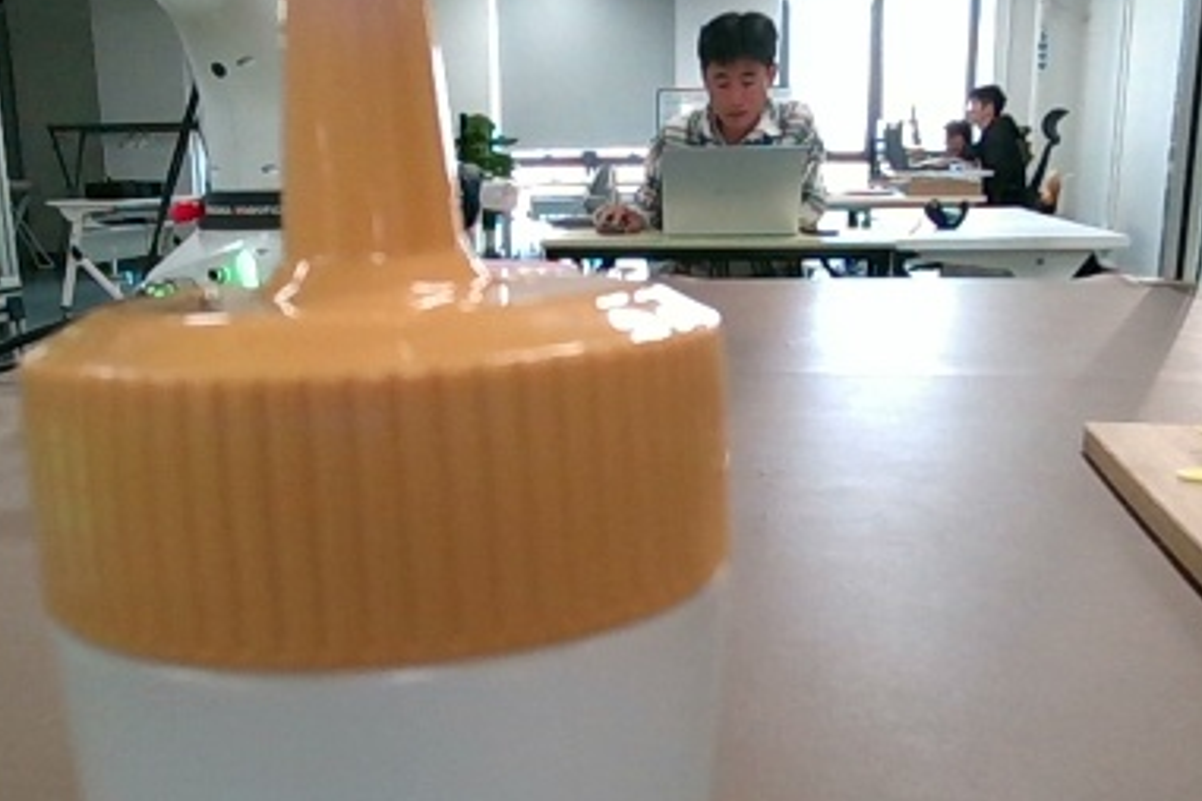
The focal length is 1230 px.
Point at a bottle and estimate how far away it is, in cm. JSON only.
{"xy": [386, 739], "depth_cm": 7.7}
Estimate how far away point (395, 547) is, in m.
0.074
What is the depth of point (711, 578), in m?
0.088
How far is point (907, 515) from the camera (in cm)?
59.9
